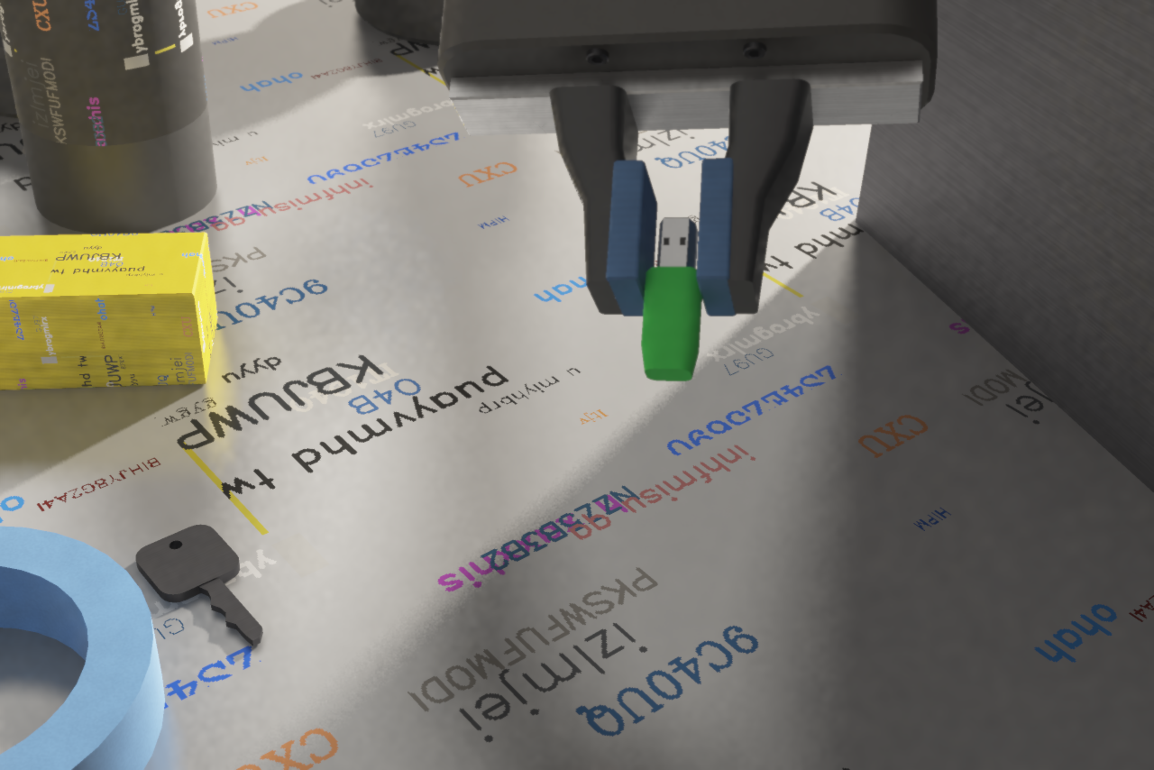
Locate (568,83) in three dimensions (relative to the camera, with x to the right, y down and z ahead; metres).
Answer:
(-0.002, -0.067, 0.323)

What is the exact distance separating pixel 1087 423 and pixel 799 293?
125 millimetres

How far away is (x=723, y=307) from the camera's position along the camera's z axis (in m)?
0.315

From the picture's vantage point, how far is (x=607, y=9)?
1.027 ft

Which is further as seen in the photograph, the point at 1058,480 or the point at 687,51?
the point at 1058,480

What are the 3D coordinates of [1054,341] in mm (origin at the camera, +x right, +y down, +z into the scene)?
(170, -16, 518)

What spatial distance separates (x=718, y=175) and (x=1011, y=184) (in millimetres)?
254

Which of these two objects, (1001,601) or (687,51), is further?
(1001,601)

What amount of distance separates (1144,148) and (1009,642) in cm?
16.3

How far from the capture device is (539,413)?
50.8 cm

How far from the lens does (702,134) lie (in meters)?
0.695

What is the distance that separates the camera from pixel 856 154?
2.244 ft

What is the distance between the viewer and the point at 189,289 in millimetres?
494

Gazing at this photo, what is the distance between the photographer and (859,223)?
0.627m

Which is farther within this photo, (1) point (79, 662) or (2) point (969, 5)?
(2) point (969, 5)

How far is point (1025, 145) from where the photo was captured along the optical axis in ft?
1.683

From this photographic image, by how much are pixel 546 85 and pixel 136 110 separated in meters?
0.301
